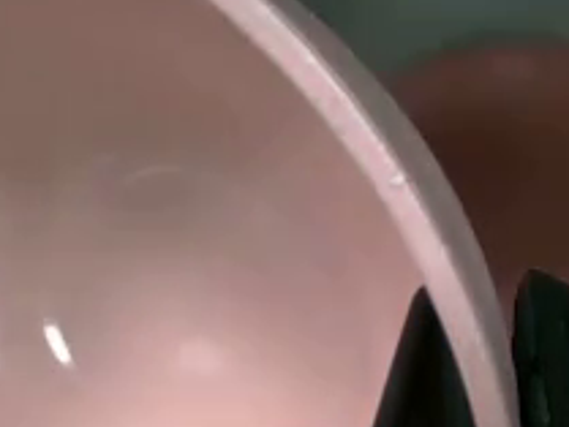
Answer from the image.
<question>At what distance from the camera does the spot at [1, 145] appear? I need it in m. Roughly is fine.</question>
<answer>0.15 m</answer>
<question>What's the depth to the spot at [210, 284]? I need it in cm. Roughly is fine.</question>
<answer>15 cm</answer>
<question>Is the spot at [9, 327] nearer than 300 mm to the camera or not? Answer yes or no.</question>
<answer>yes</answer>
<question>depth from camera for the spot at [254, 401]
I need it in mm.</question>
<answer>152 mm</answer>
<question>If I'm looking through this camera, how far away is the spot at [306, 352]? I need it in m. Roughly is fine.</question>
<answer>0.15 m</answer>
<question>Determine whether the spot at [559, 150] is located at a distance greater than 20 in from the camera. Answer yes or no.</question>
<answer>no</answer>
